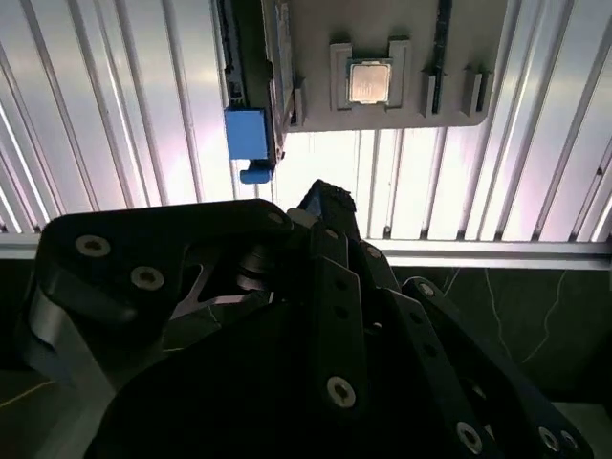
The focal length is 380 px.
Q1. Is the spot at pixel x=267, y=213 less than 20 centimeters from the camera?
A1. yes

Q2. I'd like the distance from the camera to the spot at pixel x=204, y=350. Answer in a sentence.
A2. The z-distance from the camera to the spot at pixel x=204, y=350 is 6.9 centimeters.

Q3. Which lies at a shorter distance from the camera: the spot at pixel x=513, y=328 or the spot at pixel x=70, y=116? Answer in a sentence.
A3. Of the spot at pixel x=513, y=328 and the spot at pixel x=70, y=116, the lower depth value goes to the spot at pixel x=70, y=116.

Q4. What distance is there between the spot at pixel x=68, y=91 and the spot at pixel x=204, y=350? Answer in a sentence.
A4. As the crow flies, the spot at pixel x=68, y=91 to the spot at pixel x=204, y=350 is 37.7 centimeters.

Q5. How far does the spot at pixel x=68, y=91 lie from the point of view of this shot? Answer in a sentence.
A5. In this image, the depth of the spot at pixel x=68, y=91 is roughly 35.0 centimeters.

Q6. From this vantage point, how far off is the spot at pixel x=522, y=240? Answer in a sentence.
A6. Along the camera's viewing axis, the spot at pixel x=522, y=240 is 40.9 centimeters out.

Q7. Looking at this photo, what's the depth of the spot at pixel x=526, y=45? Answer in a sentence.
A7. The distance from the camera to the spot at pixel x=526, y=45 is 31.2 centimeters.

